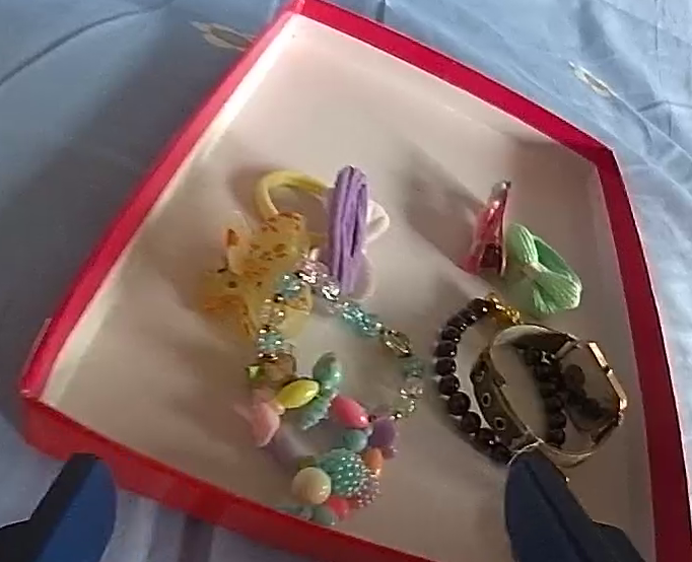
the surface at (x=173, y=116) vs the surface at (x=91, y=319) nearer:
The surface at (x=91, y=319).
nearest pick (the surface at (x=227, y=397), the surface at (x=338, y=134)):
The surface at (x=227, y=397).
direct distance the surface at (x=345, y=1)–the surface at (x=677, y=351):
30.8 cm.
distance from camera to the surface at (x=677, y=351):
29.1 cm.
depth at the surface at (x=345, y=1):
40.5 cm.
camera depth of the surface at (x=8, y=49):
24.3 cm.
